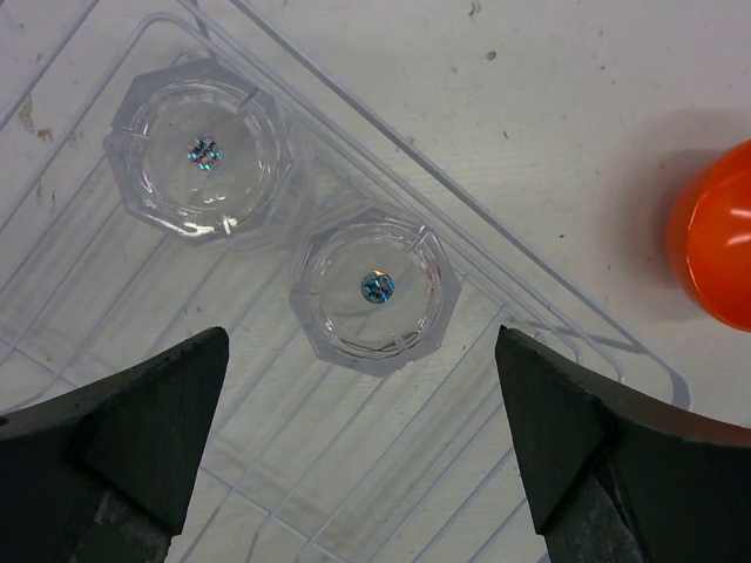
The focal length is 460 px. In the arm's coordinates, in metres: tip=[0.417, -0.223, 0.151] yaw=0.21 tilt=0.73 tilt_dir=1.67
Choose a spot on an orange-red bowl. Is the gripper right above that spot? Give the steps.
Orange-red bowl: pixel (708, 237)
Going straight down, the gripper lands at: (352, 337)
Gap right in the image ~ 0.223 m
Gap up in the image ~ 0.039 m
Image right, in the arm's axes = (cos(yaw), sin(yaw)) = (cos(0.21), sin(0.21)) = (0.978, 0.208)
Image up, in the arm's axes = (-sin(yaw), cos(yaw)) = (-0.208, 0.978)
Move = gap right * image right + gap up * image up = 0.223 * (0.978, 0.208) + 0.039 * (-0.208, 0.978) = (0.210, 0.085) m
Goal = tip + move = (0.417, -0.223) + (0.210, 0.085) = (0.627, -0.138) m
Distance to move = sqrt(0.210**2 + 0.085**2) = 0.227 m
Lined up (within 0.02 m)? 0.227 >= 0.02, so no
